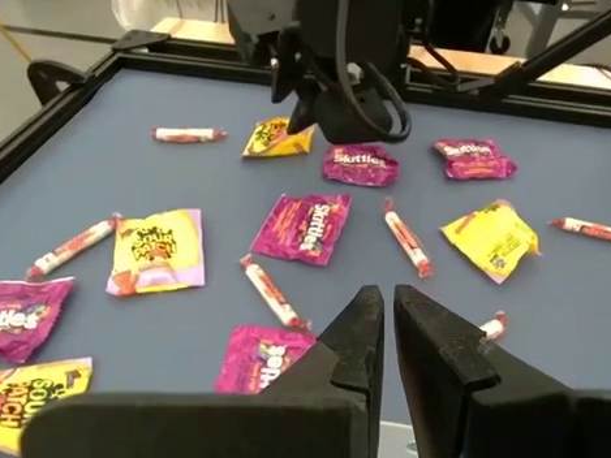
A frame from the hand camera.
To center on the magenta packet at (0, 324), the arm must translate left.
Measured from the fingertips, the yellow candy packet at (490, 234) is 11.6 inches away.
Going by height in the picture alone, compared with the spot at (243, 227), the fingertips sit lower.
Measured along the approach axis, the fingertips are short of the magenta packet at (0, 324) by 6.7 inches.
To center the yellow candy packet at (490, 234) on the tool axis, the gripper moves 4.6 inches right and 2.8 inches down.
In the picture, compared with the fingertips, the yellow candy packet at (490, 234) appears higher.
